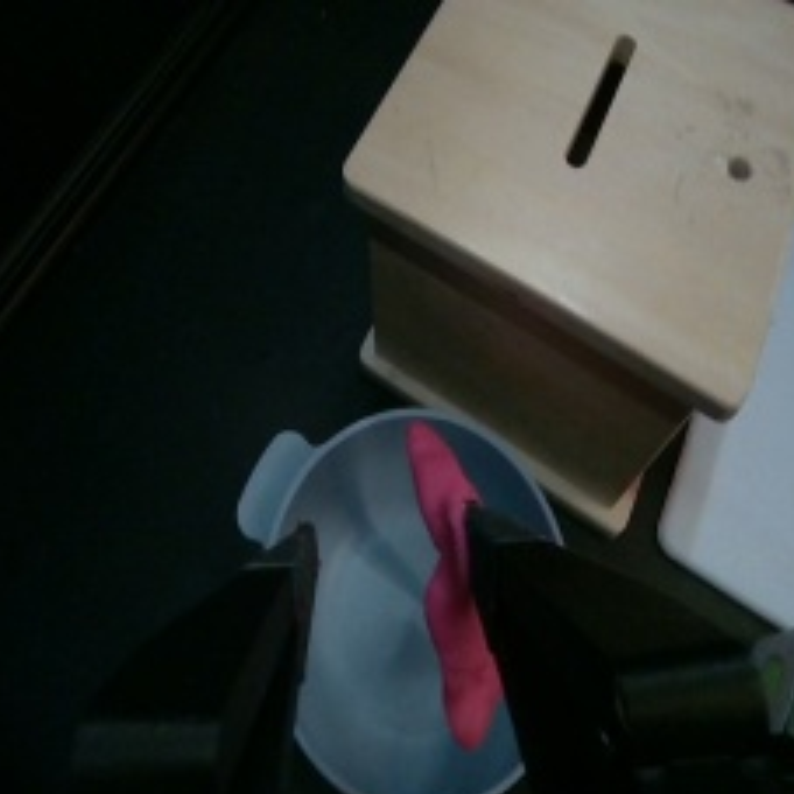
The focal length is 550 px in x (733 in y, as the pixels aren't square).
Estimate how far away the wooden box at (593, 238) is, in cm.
18.2
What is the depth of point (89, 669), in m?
0.255
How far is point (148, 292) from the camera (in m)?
0.314
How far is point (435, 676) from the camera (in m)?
0.246
